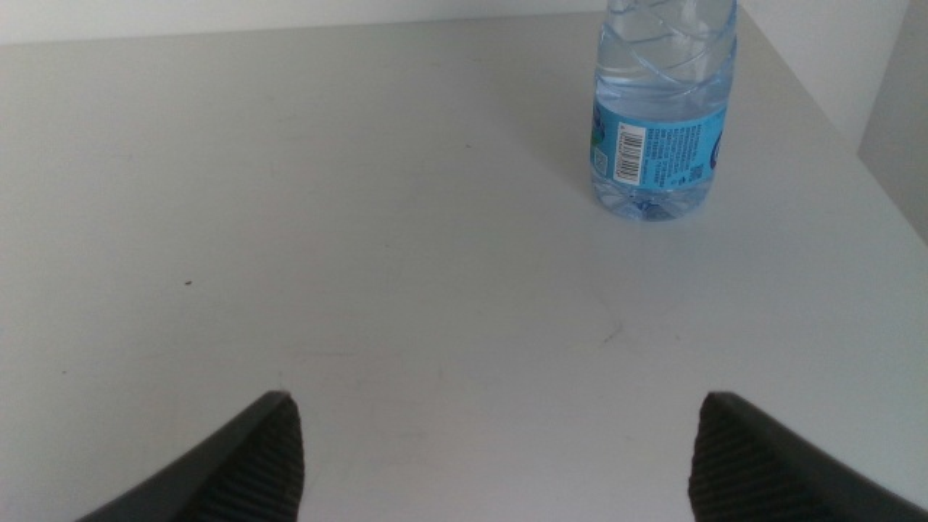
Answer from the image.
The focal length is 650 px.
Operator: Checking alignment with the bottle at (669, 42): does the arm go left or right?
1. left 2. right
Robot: 2.
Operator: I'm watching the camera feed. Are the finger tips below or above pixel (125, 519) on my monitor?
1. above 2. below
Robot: 1.
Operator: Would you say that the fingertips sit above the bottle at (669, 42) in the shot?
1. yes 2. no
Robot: 2.
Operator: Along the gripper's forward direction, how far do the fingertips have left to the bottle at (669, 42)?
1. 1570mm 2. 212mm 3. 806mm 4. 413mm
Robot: 2.
